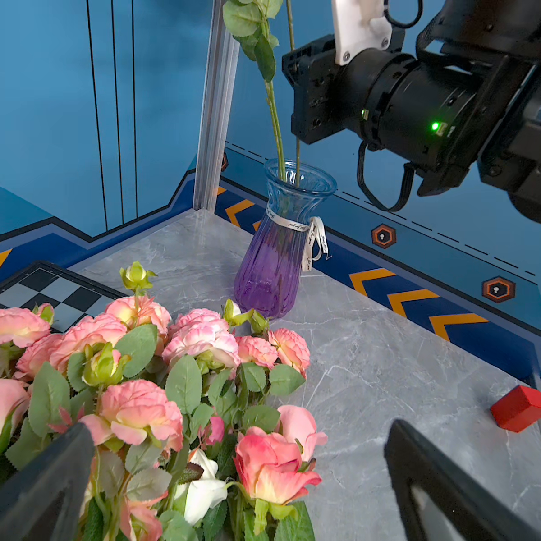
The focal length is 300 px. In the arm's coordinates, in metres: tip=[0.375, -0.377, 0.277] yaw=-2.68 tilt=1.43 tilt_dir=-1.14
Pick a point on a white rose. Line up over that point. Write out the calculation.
White rose: at (202, 492)
Where the gripper would land: below the picture
Offset right in the picture ≈ 0.006 m
Offset up in the picture ≈ 0.055 m
Picture right, in the arm's axes = (cos(yaw), sin(yaw)) = (cos(-2.68), sin(-2.68)) = (-0.895, -0.445)
Picture up, in the arm's axes = (-sin(yaw), cos(yaw)) = (0.445, -0.895)
Move = offset right × picture right + offset up × picture up = 0.006 × (-0.895, -0.445) + 0.055 × (0.445, -0.895) = (0.019, -0.052) m
Target = tip + move = (0.375, -0.377) + (0.019, -0.052) = (0.394, -0.429) m
Length of the move = √(0.019² + (-0.052)²) = 0.055 m
Lined up already (within 0.02 m)? 0.055 ≥ 0.02, so no
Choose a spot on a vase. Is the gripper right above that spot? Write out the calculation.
Vase: at (280, 242)
Where the gripper would land: below the picture
Offset right in the picture ≈ 0.078 m
Offset up in the picture ≈ 0.319 m
Picture right, in the arm's axes = (cos(yaw), sin(yaw)) = (cos(-2.68), sin(-2.68)) = (-0.895, -0.445)
Picture up, in the arm's axes = (-sin(yaw), cos(yaw)) = (0.445, -0.895)
Move = offset right × picture right + offset up × picture up = 0.078 × (-0.895, -0.445) + 0.319 × (0.445, -0.895) = (0.072, -0.320) m
Target = tip + move = (0.375, -0.377) + (0.072, -0.320) = (0.447, -0.697) m
Length of the move = √(0.072² + (-0.320)²) = 0.328 m
Lined up (within 0.02 m)? 0.328 ≥ 0.02, so no
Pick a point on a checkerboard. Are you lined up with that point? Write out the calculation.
Checkerboard: at (43, 290)
Where the gripper would land: below the picture
Offset right in the picture ≈ -0.230 m
Offset up in the picture ≈ 0.268 m
Picture right, in the arm's axes = (cos(yaw), sin(yaw)) = (cos(-2.68), sin(-2.68)) = (-0.895, -0.445)
Picture up, in the arm's axes = (-sin(yaw), cos(yaw)) = (0.445, -0.895)
Move = offset right × picture right + offset up × picture up = -0.230 × (-0.895, -0.445) + 0.268 × (0.445, -0.895) = (0.325, -0.138) m
Target = tip + move = (0.375, -0.377) + (0.325, -0.138) = (0.700, -0.515) m
Length of the move = √(0.325² + (-0.138)²) = 0.353 m
Lined up (within 0.02 m)? 0.353 ≥ 0.02, so no
